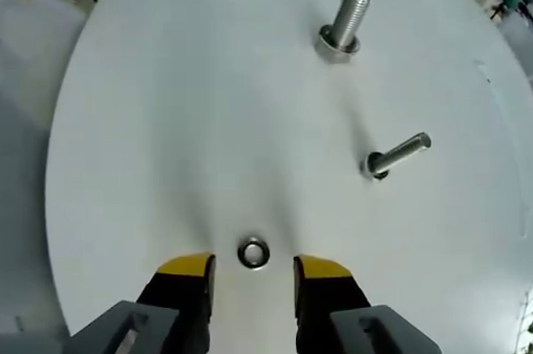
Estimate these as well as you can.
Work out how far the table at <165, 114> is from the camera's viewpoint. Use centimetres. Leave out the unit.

15.4

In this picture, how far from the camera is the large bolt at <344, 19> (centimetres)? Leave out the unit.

12.4

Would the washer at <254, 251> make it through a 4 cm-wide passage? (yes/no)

Yes

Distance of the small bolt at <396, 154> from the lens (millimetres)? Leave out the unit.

108

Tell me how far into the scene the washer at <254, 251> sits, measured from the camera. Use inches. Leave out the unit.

5.0

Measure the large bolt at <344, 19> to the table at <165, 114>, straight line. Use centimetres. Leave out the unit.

14.9

